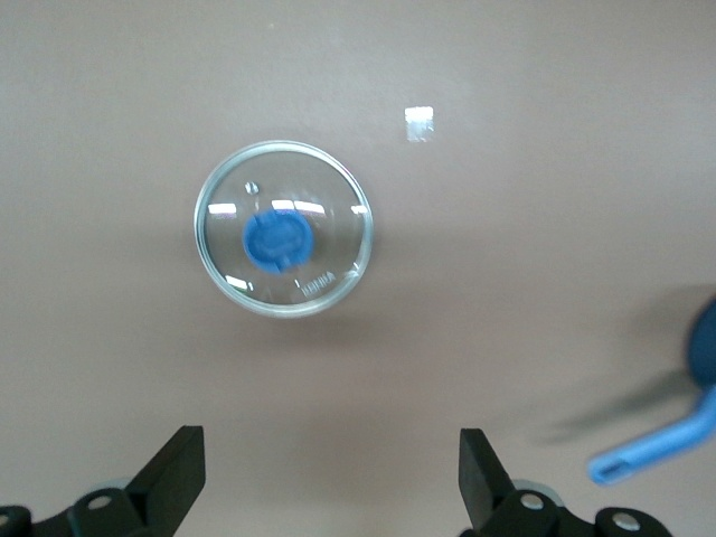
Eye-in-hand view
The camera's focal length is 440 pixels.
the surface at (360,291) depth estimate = 45.0 cm.
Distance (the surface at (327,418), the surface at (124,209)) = 30.1 cm.
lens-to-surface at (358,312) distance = 45.5 cm.
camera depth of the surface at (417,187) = 42.9 cm.
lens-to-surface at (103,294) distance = 43.2 cm.
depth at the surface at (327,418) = 48.2 cm.
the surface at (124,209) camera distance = 41.4 cm.
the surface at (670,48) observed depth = 41.4 cm.
